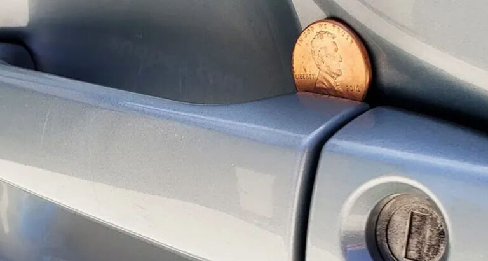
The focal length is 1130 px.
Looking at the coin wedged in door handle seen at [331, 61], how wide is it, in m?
0.019 metres.
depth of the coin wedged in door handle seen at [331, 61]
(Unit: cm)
24.2 centimetres.
